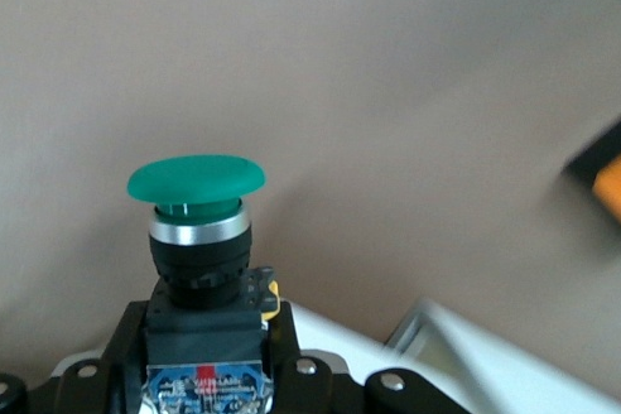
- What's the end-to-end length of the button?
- approximately 1.5 inches
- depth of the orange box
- approximately 11.8 inches
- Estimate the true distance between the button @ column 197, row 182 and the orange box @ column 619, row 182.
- approximately 11.8 inches
